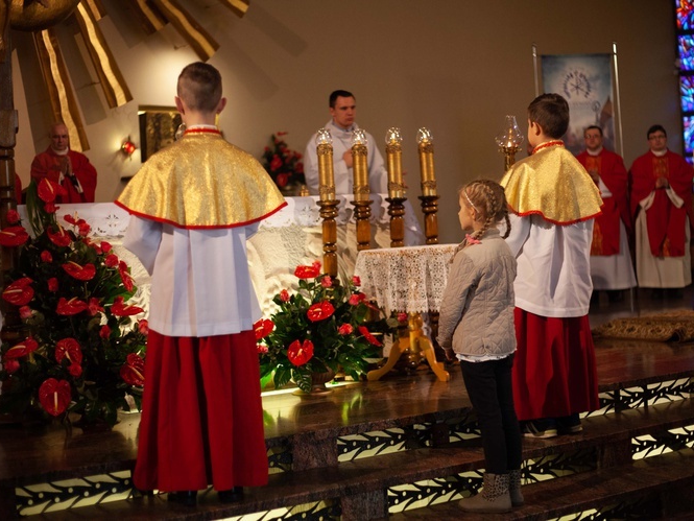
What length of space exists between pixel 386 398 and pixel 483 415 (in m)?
1.27

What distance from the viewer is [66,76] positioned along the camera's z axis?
330 inches

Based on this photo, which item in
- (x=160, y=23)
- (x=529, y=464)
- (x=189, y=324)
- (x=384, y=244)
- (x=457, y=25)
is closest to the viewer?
(x=189, y=324)

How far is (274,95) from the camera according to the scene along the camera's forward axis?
9773mm

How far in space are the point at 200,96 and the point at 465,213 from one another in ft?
3.69

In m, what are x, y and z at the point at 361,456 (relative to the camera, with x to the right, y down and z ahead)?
(0.07, 0.88, 4.37)

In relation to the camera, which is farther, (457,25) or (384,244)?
(457,25)

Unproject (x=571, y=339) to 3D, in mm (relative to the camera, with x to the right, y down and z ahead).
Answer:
(1060, 375, 4610)

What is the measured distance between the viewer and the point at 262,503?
3.71m

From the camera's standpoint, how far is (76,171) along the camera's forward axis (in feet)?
24.3

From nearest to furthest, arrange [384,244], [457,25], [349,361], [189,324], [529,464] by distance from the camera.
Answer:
[189,324] < [529,464] < [349,361] < [384,244] < [457,25]

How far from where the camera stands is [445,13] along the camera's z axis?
11.0 meters

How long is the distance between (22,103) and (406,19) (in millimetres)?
4421

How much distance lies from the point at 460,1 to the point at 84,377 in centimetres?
784

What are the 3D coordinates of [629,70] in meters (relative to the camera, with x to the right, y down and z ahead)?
(3.57, -2.40, 12.31)

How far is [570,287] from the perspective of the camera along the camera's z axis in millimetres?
4559

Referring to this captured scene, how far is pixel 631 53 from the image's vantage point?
40.5 ft

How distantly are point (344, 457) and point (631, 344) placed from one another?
3292 millimetres

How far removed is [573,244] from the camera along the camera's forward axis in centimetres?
462

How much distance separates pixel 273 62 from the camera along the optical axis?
32.1 ft

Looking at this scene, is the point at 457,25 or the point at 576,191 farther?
the point at 457,25

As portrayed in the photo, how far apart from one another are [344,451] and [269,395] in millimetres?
1171

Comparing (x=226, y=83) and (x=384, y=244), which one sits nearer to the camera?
(x=384, y=244)
